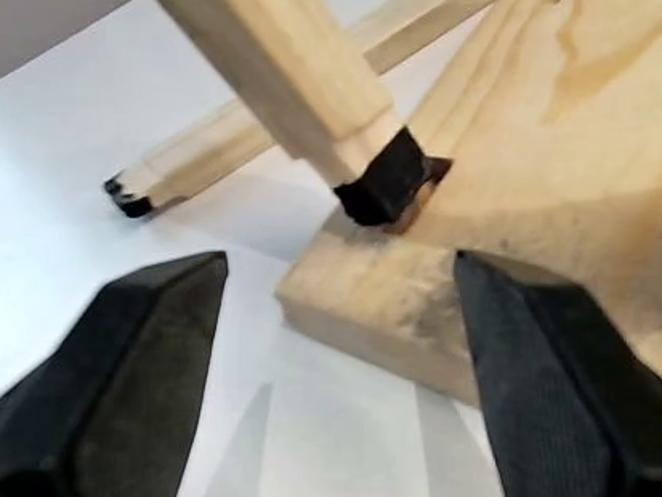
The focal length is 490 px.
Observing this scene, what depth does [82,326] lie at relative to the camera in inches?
2.65

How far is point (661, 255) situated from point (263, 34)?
4.10 inches

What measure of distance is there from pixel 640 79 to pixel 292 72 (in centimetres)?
11.5

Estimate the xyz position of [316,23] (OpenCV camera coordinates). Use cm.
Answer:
(-0.4, -5.5, 12.0)

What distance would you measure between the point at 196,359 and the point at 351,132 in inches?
2.88

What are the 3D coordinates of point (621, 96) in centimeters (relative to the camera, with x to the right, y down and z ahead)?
(9.1, -4.7, 15.4)

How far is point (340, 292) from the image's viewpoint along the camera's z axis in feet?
0.473

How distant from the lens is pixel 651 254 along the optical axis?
4.44 inches

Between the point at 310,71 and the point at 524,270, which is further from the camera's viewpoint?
the point at 310,71

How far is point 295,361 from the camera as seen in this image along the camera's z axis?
160mm

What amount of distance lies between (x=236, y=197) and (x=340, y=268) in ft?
0.358

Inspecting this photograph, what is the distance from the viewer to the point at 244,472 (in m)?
0.139

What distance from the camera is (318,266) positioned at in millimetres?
154

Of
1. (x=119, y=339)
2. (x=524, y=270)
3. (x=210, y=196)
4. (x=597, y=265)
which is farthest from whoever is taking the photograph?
(x=210, y=196)

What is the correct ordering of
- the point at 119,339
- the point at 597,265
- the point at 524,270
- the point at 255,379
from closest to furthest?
the point at 119,339, the point at 524,270, the point at 597,265, the point at 255,379

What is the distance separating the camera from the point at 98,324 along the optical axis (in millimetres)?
67

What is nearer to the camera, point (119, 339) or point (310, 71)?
point (119, 339)

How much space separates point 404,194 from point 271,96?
0.155 feet

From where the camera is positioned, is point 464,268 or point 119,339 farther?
point 464,268

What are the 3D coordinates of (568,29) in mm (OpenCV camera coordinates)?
(93, -86, 192)

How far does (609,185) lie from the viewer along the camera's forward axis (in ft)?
0.432

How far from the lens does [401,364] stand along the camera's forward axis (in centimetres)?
13.6

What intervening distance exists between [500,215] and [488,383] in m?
0.067
